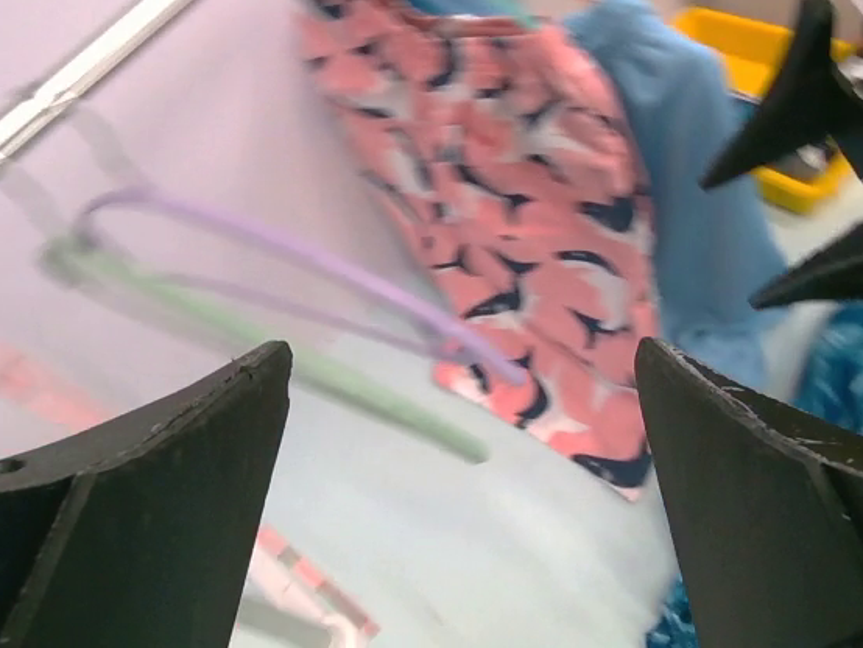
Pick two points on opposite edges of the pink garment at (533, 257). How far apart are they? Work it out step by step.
Real size: about 47.5 cm
Edge pixels: (436, 18), (631, 495)
Size in the image = sqrt((631 - 436)^2 + (495 - 18)^2) = 515 px
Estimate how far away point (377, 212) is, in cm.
82.1
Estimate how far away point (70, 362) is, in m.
0.661
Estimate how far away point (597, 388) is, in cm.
65.9
